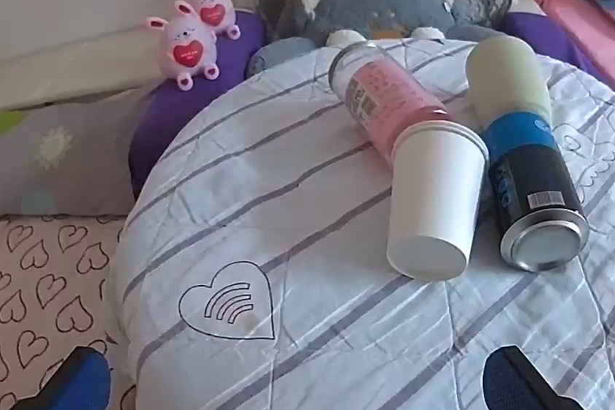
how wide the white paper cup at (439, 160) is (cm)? 5.7
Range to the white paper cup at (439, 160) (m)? 0.282
